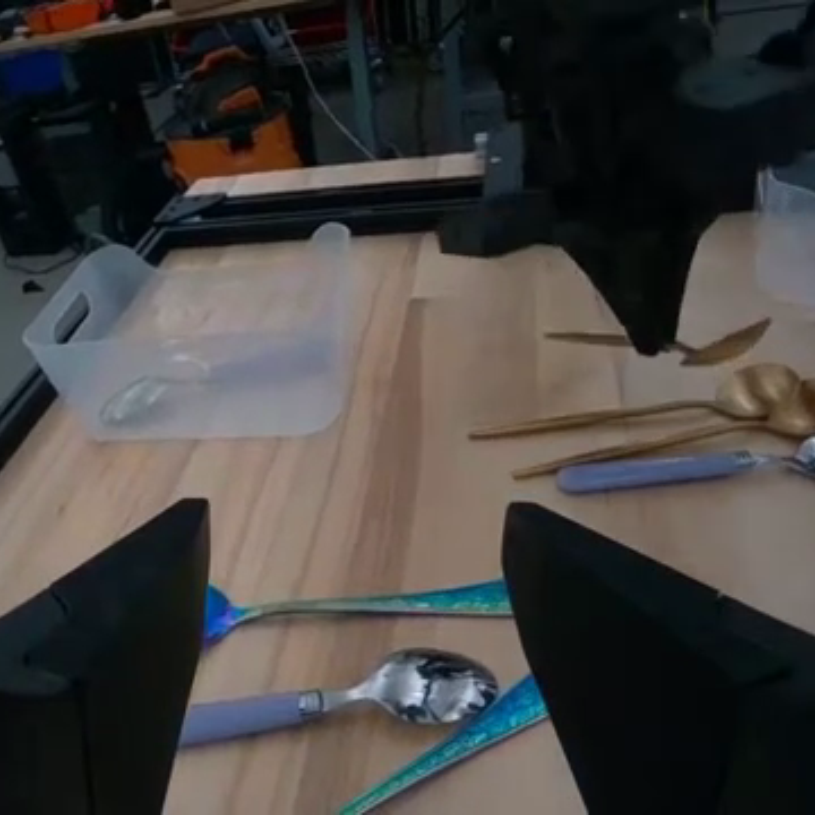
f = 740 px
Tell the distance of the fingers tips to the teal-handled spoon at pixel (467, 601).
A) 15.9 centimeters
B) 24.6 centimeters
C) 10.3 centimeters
B
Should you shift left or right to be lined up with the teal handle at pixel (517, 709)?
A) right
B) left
A
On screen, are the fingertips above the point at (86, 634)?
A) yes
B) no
A
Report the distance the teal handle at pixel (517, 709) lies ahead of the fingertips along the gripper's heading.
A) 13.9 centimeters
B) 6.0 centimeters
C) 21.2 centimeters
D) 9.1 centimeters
A
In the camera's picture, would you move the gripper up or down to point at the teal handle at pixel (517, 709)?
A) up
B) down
B
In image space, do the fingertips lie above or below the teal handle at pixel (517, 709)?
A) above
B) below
A
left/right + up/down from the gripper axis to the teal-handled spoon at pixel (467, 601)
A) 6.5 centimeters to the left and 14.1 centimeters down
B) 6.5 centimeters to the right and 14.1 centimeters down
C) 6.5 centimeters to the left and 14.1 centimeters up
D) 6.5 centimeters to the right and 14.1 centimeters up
B
